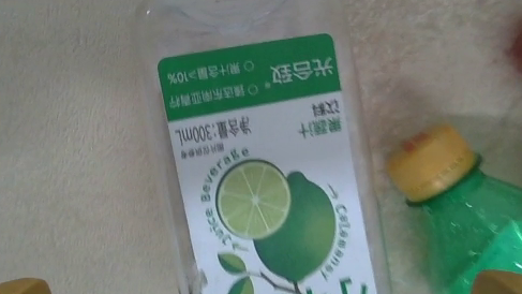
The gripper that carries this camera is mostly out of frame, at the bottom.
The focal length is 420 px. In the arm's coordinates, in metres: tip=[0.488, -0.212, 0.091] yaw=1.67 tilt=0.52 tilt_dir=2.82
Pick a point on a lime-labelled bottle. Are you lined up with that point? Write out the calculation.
Lime-labelled bottle: at (269, 207)
Going straight down, the gripper lands at: (235, 260)
Offset right in the image ≈ 0.011 m
Offset up in the image ≈ 0.015 m
Image right, in the arm's axes = (cos(yaw), sin(yaw)) = (cos(1.67), sin(1.67)) = (-0.099, 0.995)
Image up, in the arm's axes = (-sin(yaw), cos(yaw)) = (-0.995, -0.099)
Move = offset right · image right + offset up · image up = 0.011 · (-0.099, 0.995) + 0.015 · (-0.995, -0.099) = (-0.016, 0.009) m
New position = tip + move = (0.488, -0.212) + (-0.016, 0.009) = (0.472, -0.203) m
Distance to move = √((-0.016)² + 0.009²) = 0.018 m
Lined up (within 0.02 m)? 0.018 < 0.02, so yes
